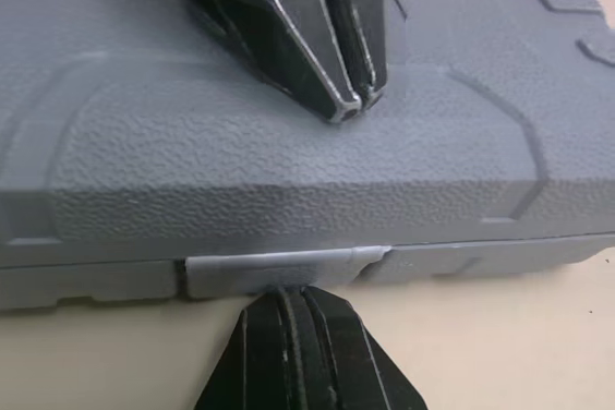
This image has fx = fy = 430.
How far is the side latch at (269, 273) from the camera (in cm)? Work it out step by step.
Real span ≈ 3.7 cm
Endpoints: (184, 278), (365, 268)
Span in the image = √((365 - 184)² + (278 - 268)²) = 181 px
Depth = focal length · real span / span in the image = 430 · 3.7 / 181 = 8.8 cm
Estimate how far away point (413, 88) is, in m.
0.078
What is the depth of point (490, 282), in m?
0.115
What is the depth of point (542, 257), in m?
0.103
